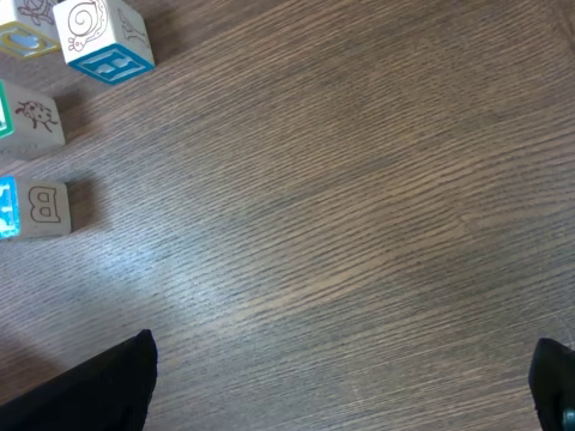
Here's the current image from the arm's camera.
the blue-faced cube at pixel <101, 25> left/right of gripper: left
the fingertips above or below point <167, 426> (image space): above
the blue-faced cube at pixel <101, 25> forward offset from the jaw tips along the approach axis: 13.5 centimetres
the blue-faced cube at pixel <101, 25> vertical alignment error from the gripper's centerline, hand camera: up 7.7 centimetres
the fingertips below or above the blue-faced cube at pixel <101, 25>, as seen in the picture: below
